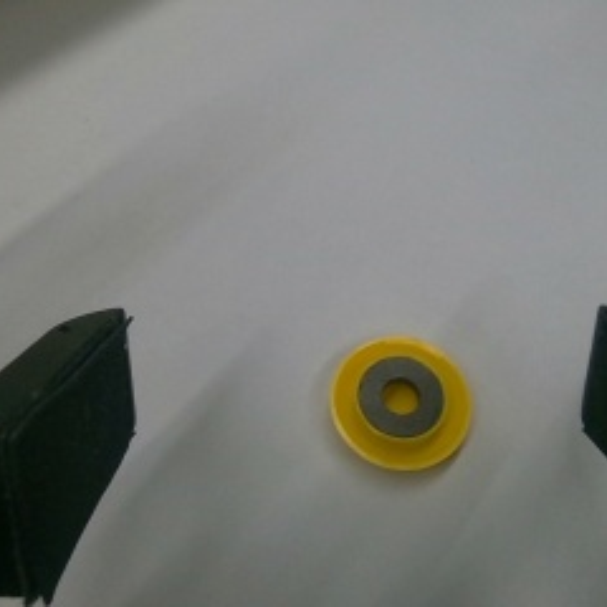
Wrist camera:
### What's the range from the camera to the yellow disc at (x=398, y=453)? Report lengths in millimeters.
roughly 110 mm

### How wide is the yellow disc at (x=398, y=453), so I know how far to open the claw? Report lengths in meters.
roughly 0.029 m

